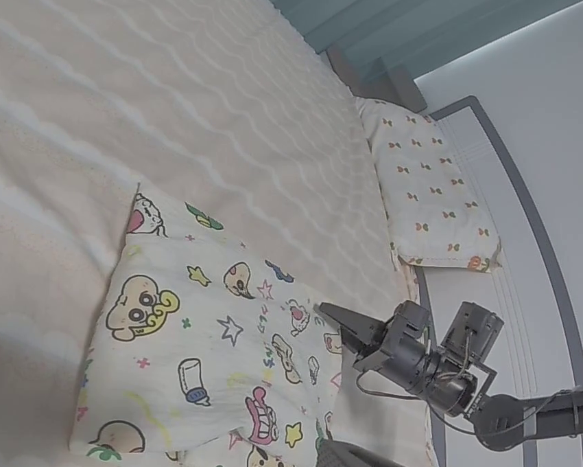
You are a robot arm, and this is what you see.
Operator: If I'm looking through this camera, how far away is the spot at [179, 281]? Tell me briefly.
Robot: In this image, the depth of the spot at [179, 281] is roughly 9 inches.
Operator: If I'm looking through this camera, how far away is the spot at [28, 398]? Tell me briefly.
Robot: In this image, the depth of the spot at [28, 398] is roughly 6 inches.
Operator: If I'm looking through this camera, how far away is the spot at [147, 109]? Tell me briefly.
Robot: In this image, the depth of the spot at [147, 109] is roughly 13 inches.
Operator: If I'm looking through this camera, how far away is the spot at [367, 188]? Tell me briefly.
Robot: In this image, the depth of the spot at [367, 188] is roughly 39 inches.
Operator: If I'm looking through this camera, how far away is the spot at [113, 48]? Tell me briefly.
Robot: In this image, the depth of the spot at [113, 48] is roughly 13 inches.
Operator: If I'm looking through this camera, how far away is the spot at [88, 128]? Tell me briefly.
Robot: In this image, the depth of the spot at [88, 128] is roughly 10 inches.
